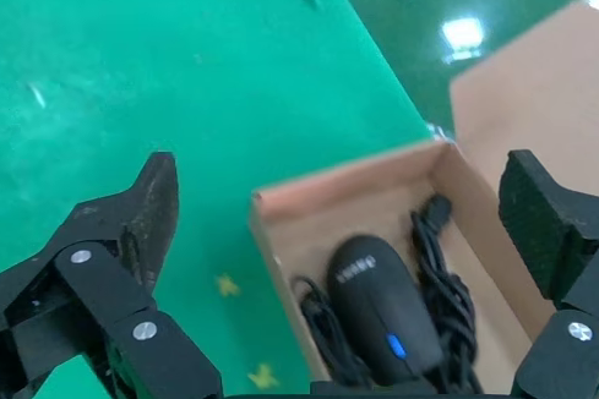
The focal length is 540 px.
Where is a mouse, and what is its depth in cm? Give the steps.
Pixel: (379, 305)
Opposite edges: (343, 327), (420, 291)
Apparent size = √((420 - 343)² + (327 - 291)²) = 85 px
Actual size ≈ 6.2 cm
Distance = focal length × actual size / apparent size = 540 × 6.2 / 85 = 39.4 cm
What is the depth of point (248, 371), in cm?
37.4
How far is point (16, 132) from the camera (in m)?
0.438
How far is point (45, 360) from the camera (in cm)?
9.7
